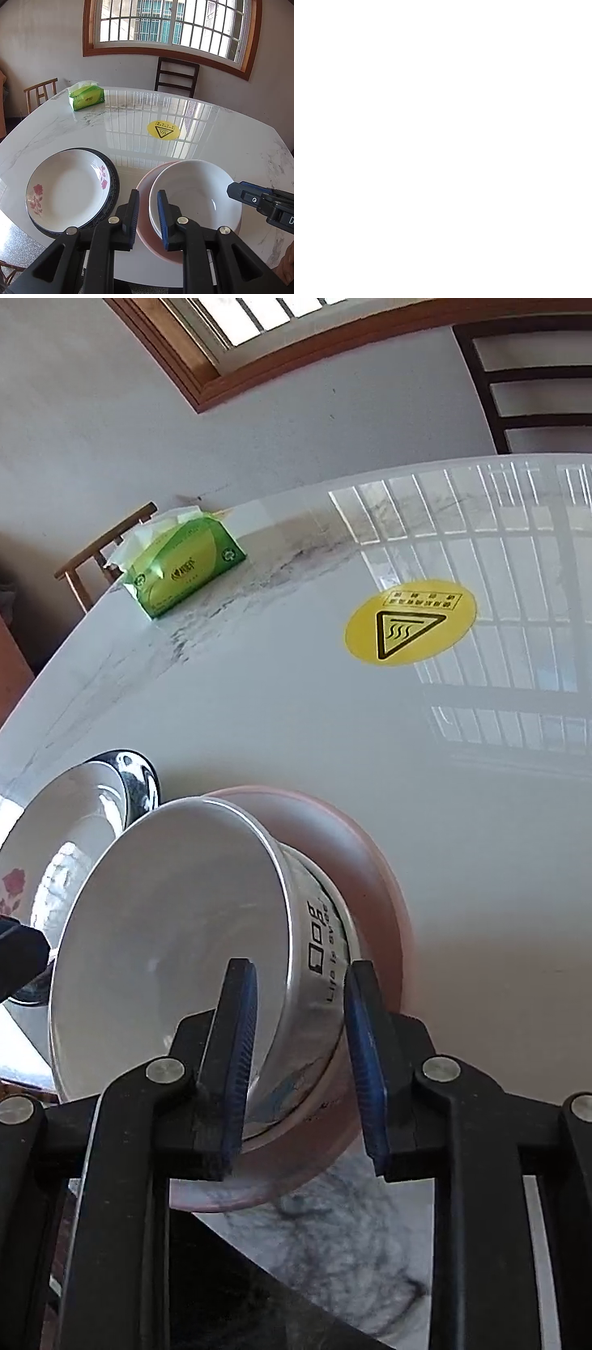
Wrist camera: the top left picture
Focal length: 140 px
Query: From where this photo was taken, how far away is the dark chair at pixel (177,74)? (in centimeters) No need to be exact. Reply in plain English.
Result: The range from the camera to the dark chair at pixel (177,74) is 101 centimeters.
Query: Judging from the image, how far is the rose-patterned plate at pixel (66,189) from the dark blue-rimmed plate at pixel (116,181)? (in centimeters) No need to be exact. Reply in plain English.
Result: distance from the rose-patterned plate at pixel (66,189) to the dark blue-rimmed plate at pixel (116,181) is roughly 10 centimeters
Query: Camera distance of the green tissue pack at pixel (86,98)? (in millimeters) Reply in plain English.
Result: Measured from the camera, the green tissue pack at pixel (86,98) is 451 millimeters away.
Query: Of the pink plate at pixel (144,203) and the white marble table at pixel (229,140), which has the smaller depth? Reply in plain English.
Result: Weighing the pink plate at pixel (144,203) against the white marble table at pixel (229,140) for camera distance, the nearer is the pink plate.
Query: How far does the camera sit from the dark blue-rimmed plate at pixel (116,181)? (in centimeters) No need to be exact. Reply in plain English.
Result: The range from the camera to the dark blue-rimmed plate at pixel (116,181) is 22 centimeters.
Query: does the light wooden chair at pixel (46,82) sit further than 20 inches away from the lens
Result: yes
